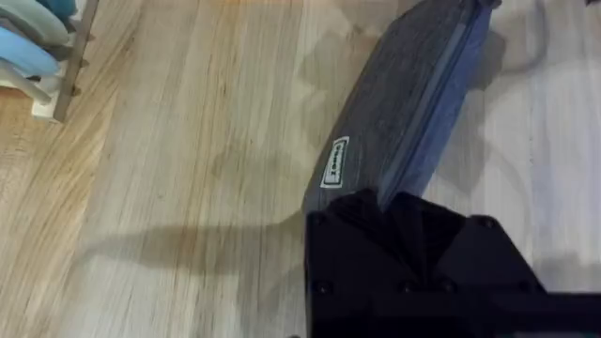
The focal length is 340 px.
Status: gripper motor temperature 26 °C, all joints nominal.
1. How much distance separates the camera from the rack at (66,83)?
10.3 inches
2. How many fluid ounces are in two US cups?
16 fluid ounces.
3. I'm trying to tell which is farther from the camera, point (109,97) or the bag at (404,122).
Point (109,97)
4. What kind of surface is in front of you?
A light wooden surface.
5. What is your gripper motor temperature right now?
My gripper motor temperature is 26 °C.
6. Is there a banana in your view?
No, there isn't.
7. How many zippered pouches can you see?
Just one.
